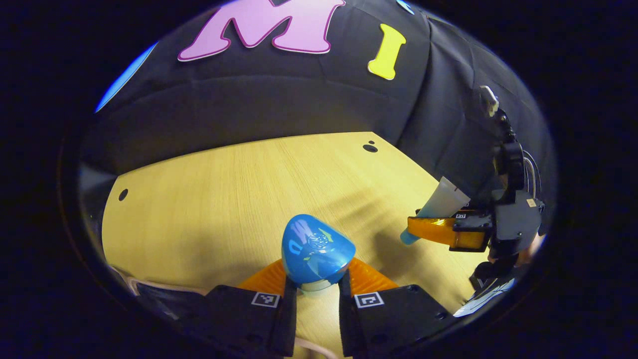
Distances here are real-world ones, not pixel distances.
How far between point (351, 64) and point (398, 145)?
627 mm

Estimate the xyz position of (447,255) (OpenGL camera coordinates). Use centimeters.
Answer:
(28.4, -18.5, -24.3)

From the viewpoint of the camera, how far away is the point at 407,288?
0.220 ft

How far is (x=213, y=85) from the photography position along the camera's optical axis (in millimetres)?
237

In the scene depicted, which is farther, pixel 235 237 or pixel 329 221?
pixel 329 221

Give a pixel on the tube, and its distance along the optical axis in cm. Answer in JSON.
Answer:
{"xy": [438, 207], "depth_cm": 17.0}

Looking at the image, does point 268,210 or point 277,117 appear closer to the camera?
point 268,210

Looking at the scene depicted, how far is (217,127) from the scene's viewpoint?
34.4cm

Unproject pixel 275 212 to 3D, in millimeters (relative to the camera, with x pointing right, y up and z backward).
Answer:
(-87, -62, -288)

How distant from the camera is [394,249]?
0.258 metres

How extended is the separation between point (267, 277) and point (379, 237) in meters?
0.238

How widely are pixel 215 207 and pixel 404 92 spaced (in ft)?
2.574

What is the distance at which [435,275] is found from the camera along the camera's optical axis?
0.672 feet

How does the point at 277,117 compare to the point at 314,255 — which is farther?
the point at 277,117

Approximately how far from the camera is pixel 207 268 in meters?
0.172

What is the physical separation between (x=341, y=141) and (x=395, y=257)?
444mm

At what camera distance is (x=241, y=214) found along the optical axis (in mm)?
269

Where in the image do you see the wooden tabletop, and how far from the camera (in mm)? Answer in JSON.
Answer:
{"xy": [224, 199], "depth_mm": 285}

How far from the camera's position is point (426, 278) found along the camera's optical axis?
0.202 m
